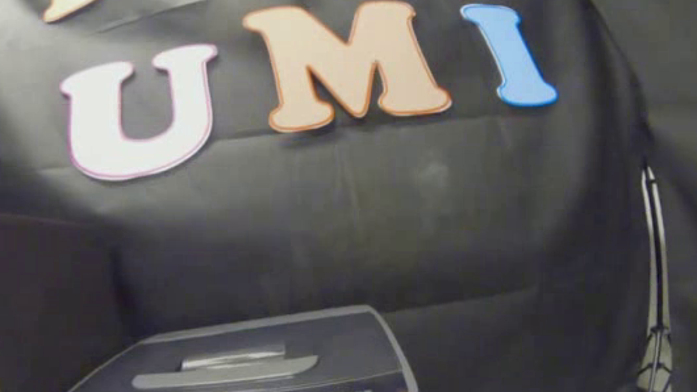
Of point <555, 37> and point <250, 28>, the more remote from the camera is point <555, 37>.
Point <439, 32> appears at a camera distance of 82.8 centimetres.
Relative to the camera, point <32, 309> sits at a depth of 34.6 centimetres.
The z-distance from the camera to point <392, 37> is 79.8 centimetres.
